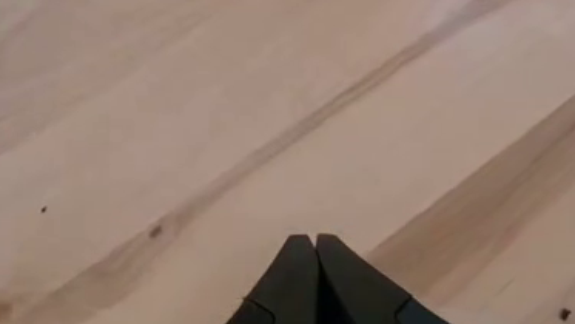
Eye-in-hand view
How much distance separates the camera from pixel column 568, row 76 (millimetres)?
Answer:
Around 181 millimetres
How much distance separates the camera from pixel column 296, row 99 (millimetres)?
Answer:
Around 168 millimetres
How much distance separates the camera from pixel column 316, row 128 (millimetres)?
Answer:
Around 167 millimetres
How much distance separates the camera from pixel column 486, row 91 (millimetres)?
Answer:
Around 176 millimetres
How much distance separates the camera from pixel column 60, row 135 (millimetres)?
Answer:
Around 156 millimetres
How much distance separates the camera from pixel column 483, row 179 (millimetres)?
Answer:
Around 170 millimetres
